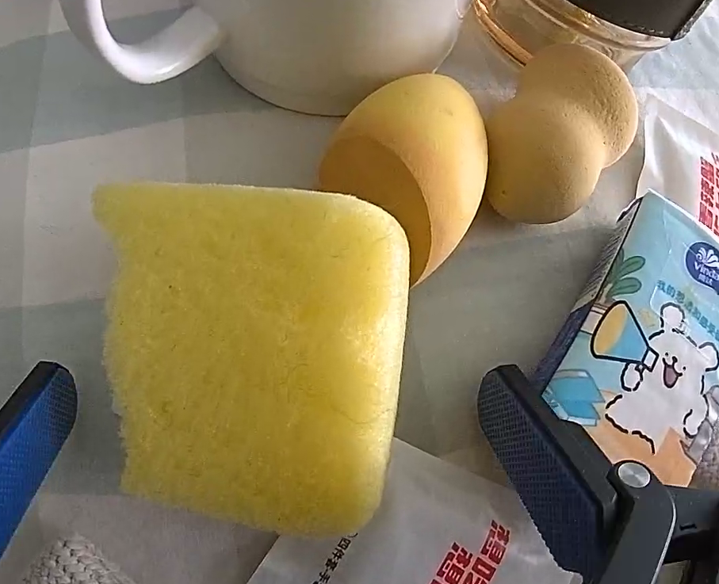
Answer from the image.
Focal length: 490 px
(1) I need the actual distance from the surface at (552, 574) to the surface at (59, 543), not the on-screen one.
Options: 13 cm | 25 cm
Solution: 13 cm
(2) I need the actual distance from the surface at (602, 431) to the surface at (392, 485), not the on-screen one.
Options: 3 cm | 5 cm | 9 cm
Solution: 5 cm
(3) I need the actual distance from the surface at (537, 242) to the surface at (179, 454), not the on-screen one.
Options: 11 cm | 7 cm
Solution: 11 cm
